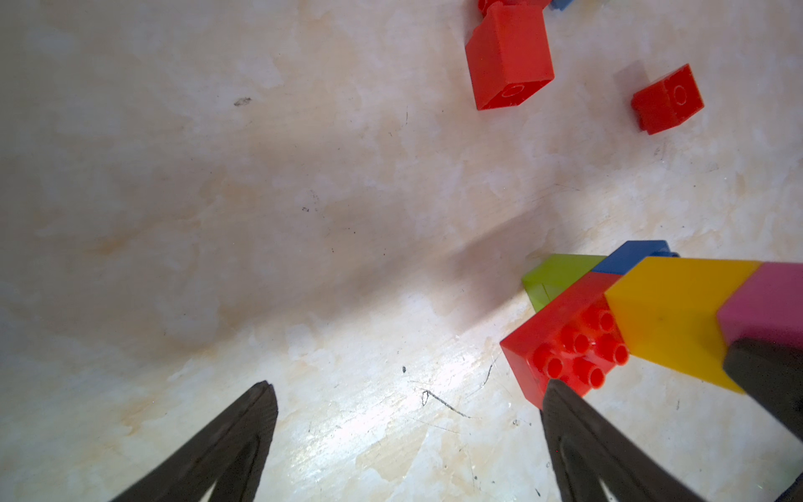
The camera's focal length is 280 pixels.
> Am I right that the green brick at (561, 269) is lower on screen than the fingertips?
no
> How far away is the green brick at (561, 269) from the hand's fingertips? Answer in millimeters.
126mm
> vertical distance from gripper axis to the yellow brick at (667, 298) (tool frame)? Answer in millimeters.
up by 21mm
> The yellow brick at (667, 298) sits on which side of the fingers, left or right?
right
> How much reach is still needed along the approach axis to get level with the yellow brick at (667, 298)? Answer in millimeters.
24mm
